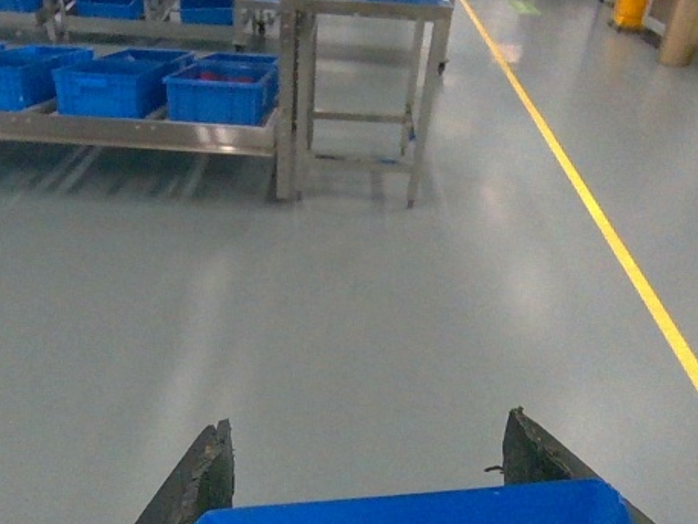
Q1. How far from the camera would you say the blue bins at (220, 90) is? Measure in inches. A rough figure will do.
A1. Approximately 87 inches.

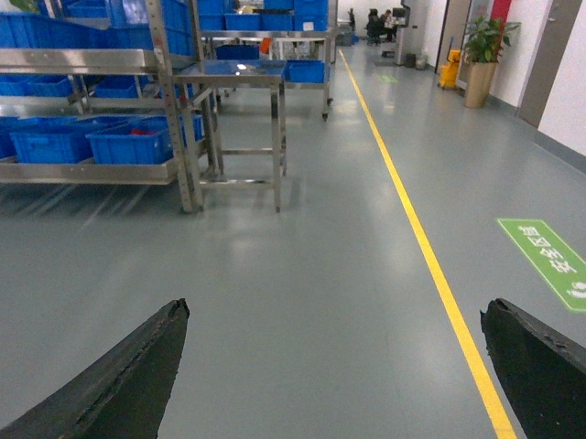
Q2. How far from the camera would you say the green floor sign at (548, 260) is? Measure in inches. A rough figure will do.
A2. Approximately 71 inches.

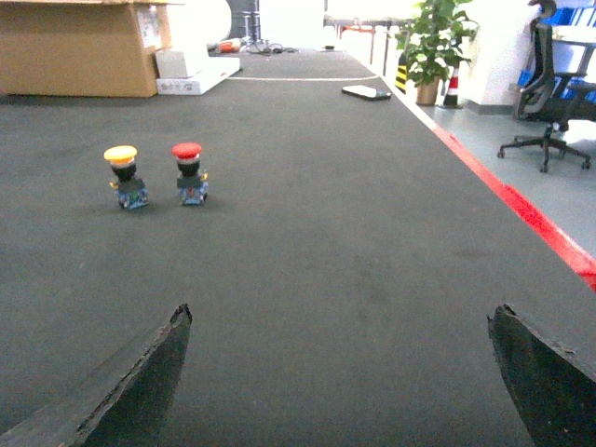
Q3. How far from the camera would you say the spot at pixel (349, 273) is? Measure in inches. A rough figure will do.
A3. Approximately 15 inches.

